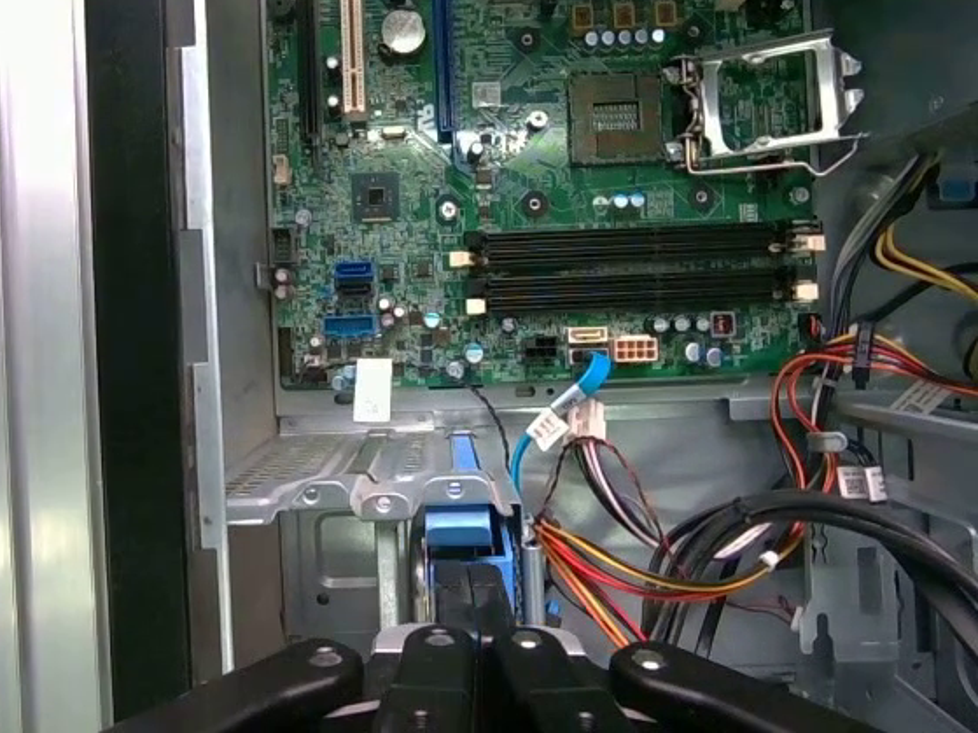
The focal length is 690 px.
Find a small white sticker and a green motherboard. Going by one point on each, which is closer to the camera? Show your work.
Small white sticker: at (373, 369), depth ≈ 25.8 cm
Green motherboard: at (475, 111), depth ≈ 31.4 cm
Compare the depths: 25.8 < 31.4
Answer: small white sticker
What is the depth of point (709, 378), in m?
0.315
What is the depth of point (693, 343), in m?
0.301
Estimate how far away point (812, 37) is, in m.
0.287
